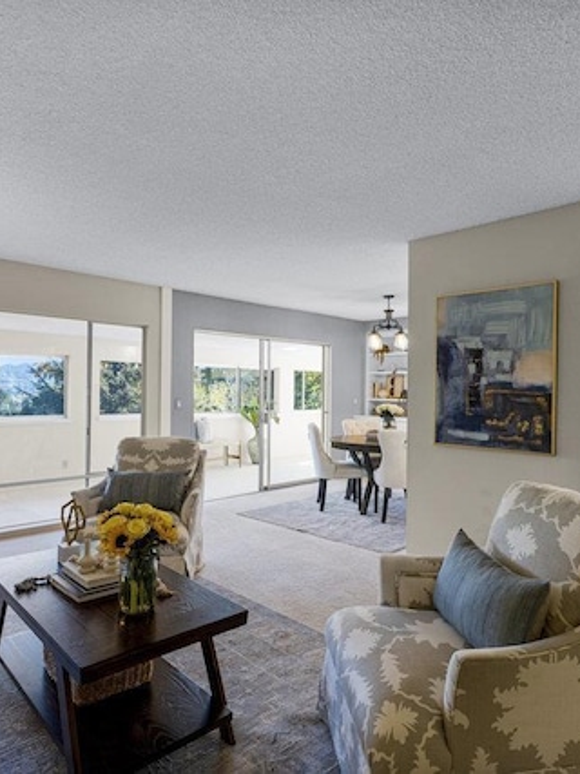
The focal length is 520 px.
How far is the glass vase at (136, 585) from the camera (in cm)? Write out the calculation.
Edge pixels: (141, 545), (136, 617)
Physical size ≈ 26.7 cm
Size in the image = √((141 − 136)² + (617 − 545)²) = 72 px
Depth = focal length × physical size / size in the image = 520 × 26.7 / 72 = 192.8 cm
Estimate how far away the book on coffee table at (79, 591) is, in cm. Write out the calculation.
Edge pixels: (49, 583), (118, 592)
Physical size ≈ 28.3 cm
Size in the image = √((118 − 49)² + (592 − 583)²) = 70 px
Depth = focal length × physical size / size in the image = 520 × 28.3 / 70 = 210.2 cm
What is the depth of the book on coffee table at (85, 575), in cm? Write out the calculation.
Edge pixels: (57, 572), (119, 578)
Physical size ≈ 25.9 cm
Size in the image = √((119 − 57)² + (578 − 572)²) = 62 px
Depth = focal length × physical size / size in the image = 520 × 25.9 / 62 = 217.2 cm
